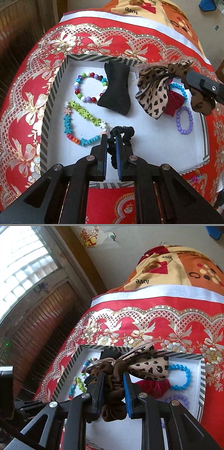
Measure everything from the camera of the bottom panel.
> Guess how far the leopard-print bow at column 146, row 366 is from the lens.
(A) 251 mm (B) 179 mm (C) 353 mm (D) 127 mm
(D)
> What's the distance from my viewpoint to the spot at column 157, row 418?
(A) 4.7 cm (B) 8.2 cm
(A)
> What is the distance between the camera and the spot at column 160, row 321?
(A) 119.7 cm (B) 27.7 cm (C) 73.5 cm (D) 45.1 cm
(B)
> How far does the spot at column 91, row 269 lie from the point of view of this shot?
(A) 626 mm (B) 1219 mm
(A)
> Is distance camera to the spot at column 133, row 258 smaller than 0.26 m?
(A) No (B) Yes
(A)
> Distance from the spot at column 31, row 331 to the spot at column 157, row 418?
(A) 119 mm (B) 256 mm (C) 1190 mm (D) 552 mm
(D)
